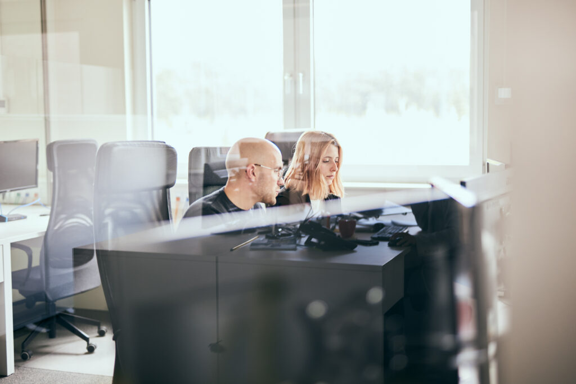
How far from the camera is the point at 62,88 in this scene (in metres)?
2.31

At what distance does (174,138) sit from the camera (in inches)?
80.4

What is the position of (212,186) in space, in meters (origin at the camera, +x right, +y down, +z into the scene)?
(-0.28, -0.02, 1.92)

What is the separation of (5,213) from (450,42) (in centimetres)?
214

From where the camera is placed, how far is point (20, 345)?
104 inches

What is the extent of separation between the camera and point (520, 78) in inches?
64.1

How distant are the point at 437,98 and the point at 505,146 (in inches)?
10.8

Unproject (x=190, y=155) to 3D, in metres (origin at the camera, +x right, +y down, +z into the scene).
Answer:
(-0.38, -0.14, 2.01)

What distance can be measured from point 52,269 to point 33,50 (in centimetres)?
108

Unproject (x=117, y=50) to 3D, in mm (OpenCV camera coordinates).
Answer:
(-706, -586, 2104)

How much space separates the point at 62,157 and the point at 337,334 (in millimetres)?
1532

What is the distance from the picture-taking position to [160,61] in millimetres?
2021

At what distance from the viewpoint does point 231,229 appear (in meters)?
1.86

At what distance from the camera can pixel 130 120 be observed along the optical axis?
83.4 inches

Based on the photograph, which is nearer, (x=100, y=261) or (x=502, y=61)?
(x=502, y=61)

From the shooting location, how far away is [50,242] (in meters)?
2.62

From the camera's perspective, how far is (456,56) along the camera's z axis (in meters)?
1.68

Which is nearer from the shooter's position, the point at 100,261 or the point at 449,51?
the point at 449,51

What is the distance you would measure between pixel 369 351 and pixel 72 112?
165cm

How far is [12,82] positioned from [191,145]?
102cm
